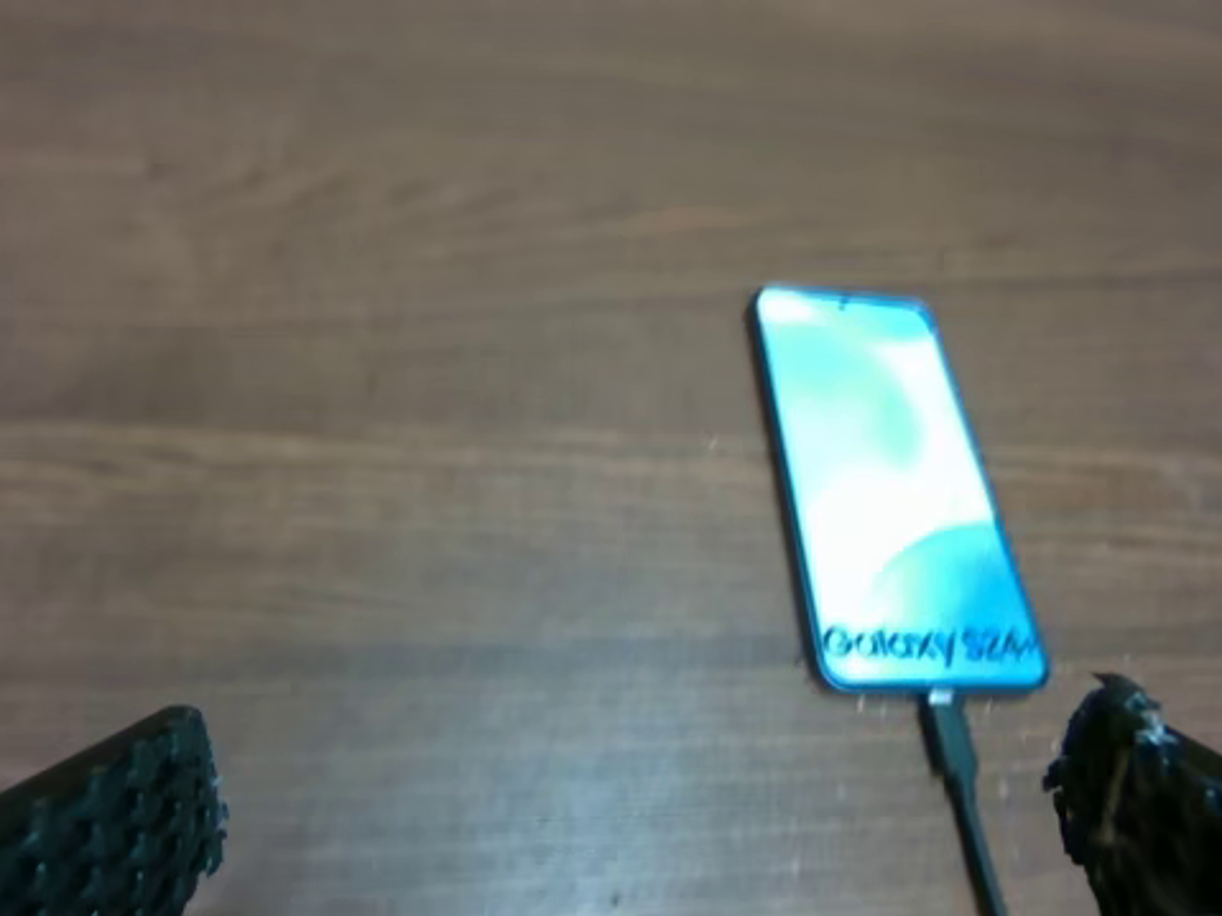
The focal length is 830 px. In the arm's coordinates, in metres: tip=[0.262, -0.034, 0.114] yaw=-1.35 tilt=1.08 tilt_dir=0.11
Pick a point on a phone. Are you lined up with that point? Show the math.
Phone: at (909, 577)
Spot straight below the gripper: (505, 898)
Offset right in the image ≈ 0.117 m
Offset up in the image ≈ 0.093 m
Image right, in the arm's axes = (cos(yaw), sin(yaw)) = (cos(-1.35), sin(-1.35)) = (0.219, -0.976)
Image up, in the arm's axes = (-sin(yaw), cos(yaw)) = (0.976, 0.219)
Move = offset right × image right + offset up × image up = 0.117 × (0.219, -0.976) + 0.093 × (0.976, 0.219) = (0.116, -0.094) m
Target = tip + move = (0.262, -0.034) + (0.116, -0.094) = (0.378, -0.128) m
Distance to move = √(0.116² + (-0.094)²) = 0.149 m
Lined up (within 0.02 m)? 0.149 ≥ 0.02, so no
